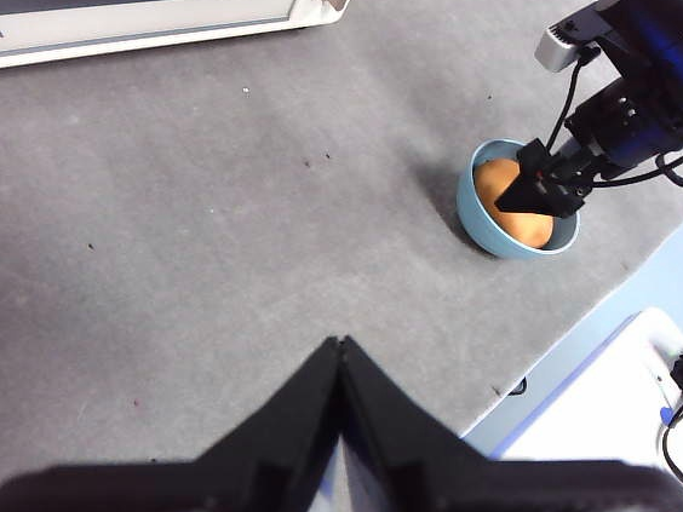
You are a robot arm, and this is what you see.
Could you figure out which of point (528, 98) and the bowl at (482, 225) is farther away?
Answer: point (528, 98)
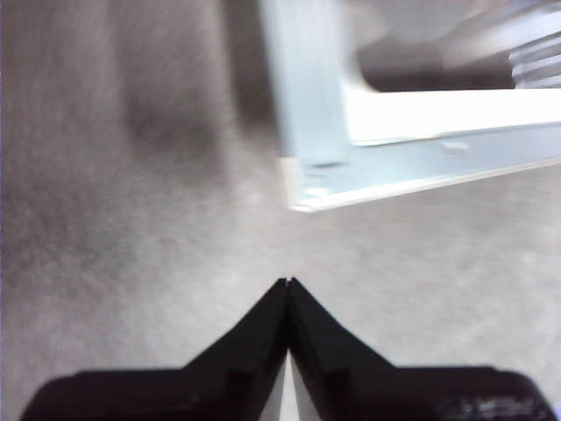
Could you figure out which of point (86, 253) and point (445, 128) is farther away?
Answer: point (445, 128)
